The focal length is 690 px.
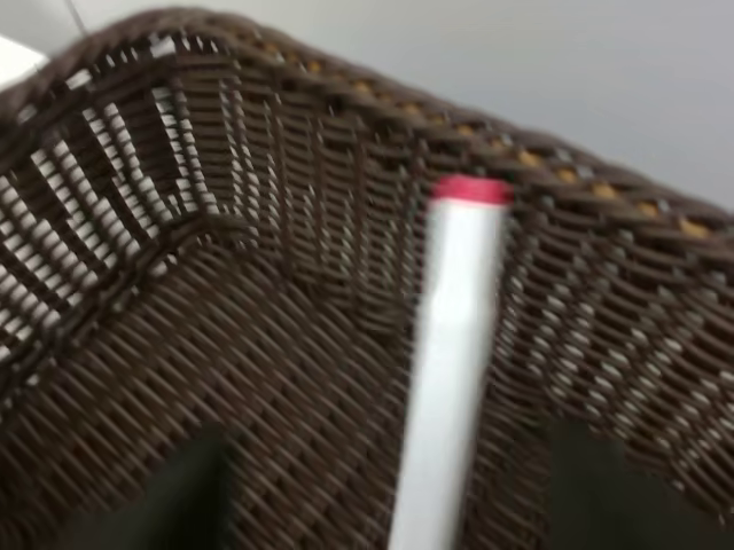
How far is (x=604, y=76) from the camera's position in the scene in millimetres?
273

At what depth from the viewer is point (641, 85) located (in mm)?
266

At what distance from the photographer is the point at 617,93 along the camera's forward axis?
274 millimetres

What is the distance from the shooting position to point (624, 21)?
0.253m

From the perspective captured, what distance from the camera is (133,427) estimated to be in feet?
1.075

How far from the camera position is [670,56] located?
0.251m

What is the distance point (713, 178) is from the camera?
10.85 inches

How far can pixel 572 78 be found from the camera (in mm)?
282

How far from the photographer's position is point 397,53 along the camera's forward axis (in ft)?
1.078
